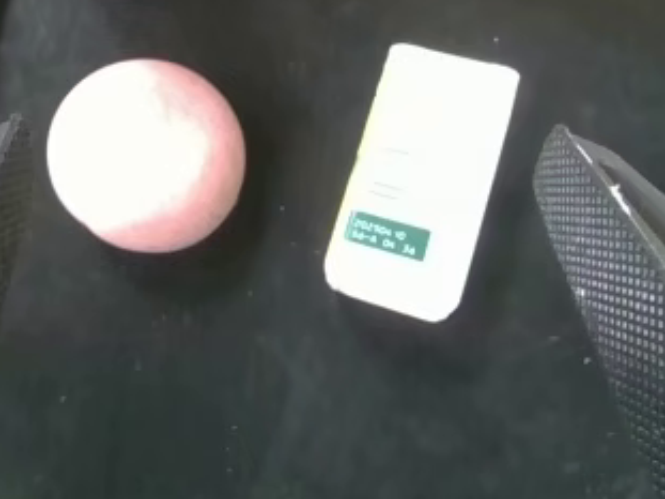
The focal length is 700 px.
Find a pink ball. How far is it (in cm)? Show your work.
Pixel: (144, 138)
Endpoints: (77, 85), (216, 224)
Size in the image = √((216 − 77)² + (224 − 85)²) = 197 px
Actual size ≈ 6.7 cm
Distance from the camera = focal length × actual size ÷ size in the image = 700 × 6.7 ÷ 197 = 23.8 cm
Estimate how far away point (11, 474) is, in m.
0.246
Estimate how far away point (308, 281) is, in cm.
24.5
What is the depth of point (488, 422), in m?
0.222
